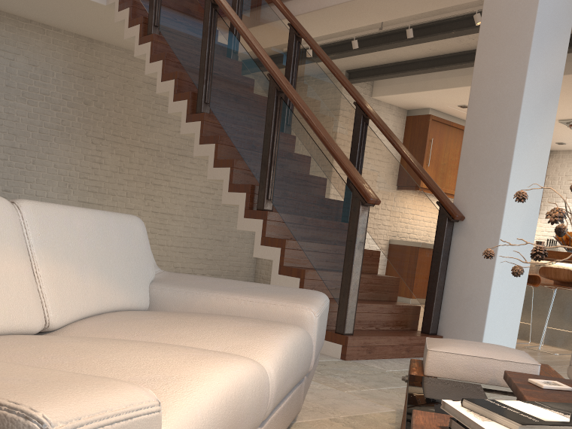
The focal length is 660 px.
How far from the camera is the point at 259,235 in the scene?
505cm

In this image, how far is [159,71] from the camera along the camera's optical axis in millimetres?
6470

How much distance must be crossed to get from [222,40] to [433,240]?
2.38 metres

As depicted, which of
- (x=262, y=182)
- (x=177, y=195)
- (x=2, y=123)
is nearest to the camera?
(x=262, y=182)

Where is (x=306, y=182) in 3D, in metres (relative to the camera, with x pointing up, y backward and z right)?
(0.21, -4.76, 0.15)

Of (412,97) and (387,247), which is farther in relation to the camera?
(412,97)

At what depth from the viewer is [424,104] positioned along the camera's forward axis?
384 inches

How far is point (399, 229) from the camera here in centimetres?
521

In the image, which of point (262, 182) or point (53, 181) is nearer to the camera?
point (262, 182)

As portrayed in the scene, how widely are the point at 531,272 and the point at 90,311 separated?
543cm

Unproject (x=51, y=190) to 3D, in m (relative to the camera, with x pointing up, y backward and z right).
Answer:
(0.27, -8.53, -2.90)

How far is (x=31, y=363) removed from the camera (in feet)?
4.27

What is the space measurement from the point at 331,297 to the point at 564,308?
2.83 meters

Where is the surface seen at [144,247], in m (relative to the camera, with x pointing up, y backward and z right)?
(-0.14, -2.73, -0.57)

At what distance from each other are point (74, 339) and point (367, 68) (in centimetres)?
797

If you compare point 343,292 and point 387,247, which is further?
point 387,247

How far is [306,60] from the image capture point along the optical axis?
6.34 metres

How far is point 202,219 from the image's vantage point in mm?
9894

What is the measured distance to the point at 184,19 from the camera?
20.7 ft

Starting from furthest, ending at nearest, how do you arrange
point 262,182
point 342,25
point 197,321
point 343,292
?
point 342,25, point 262,182, point 343,292, point 197,321

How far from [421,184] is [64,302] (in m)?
8.29

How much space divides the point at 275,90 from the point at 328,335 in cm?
186

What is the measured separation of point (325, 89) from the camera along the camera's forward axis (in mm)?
6095
